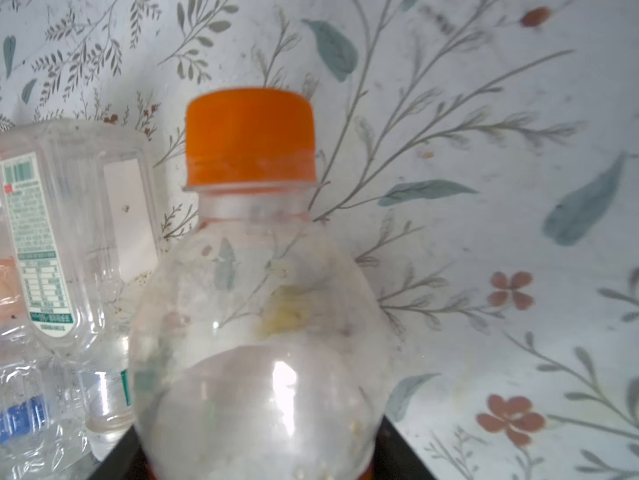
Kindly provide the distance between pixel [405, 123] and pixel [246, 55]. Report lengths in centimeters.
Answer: 8.5 centimetres
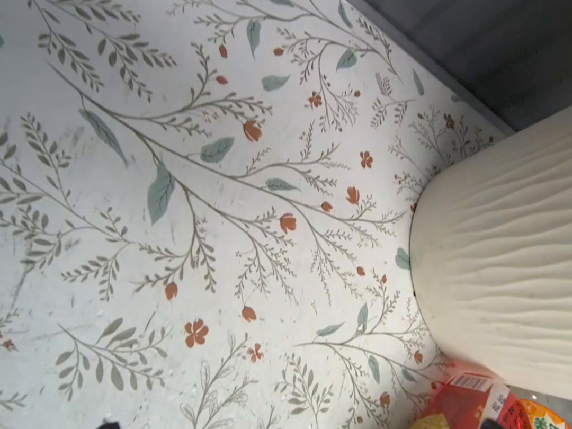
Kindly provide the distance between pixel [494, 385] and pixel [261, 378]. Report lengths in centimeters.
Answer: 19.7 centimetres
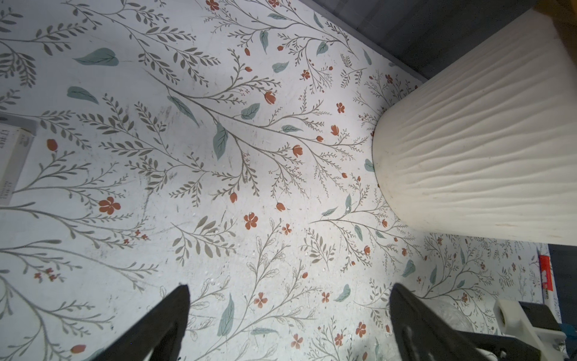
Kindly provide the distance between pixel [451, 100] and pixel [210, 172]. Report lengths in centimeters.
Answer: 27.4 centimetres
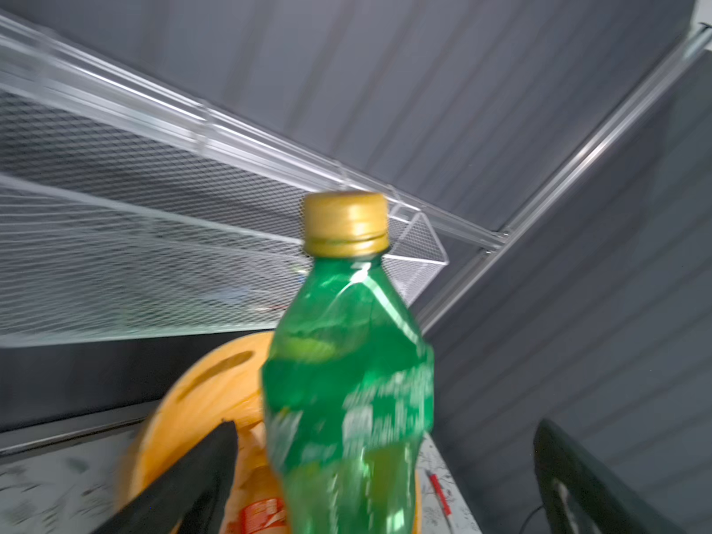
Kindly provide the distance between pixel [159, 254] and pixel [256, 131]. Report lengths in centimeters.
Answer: 14.4 centimetres
